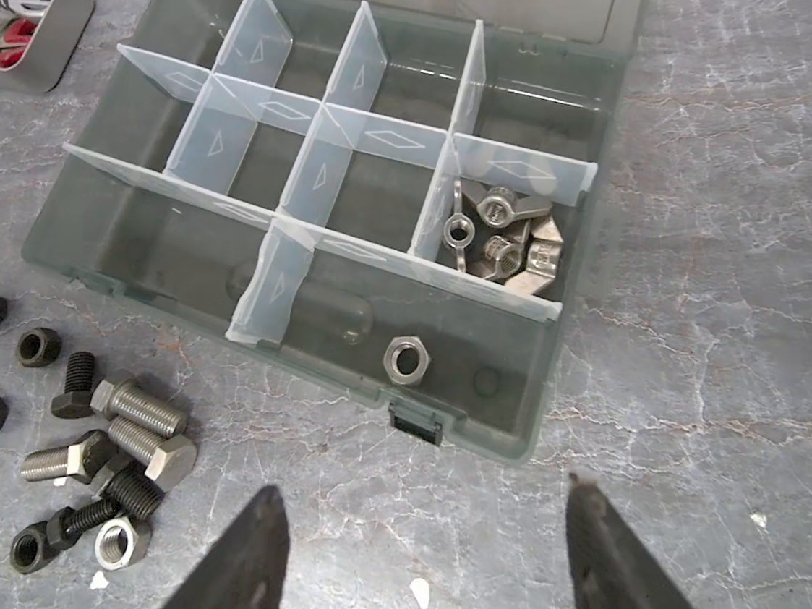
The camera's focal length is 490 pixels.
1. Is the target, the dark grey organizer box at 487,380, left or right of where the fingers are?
The answer is right.
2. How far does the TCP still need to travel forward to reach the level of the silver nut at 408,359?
The silver nut at 408,359 is 0.150 meters ahead.
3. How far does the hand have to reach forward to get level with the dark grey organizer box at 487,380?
It's 0.141 meters.
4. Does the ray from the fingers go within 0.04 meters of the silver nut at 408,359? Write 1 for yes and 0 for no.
0
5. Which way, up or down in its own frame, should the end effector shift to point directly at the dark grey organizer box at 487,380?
It's down.
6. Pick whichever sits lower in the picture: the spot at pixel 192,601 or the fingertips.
In the picture, the spot at pixel 192,601 appears lower than the fingertips.
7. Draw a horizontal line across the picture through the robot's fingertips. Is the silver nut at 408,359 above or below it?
The silver nut at 408,359 appears above the robot's fingertips in the picture.
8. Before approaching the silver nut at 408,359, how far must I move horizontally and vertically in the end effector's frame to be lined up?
The gripper should go 0.006 meters left and 0.087 meters down.
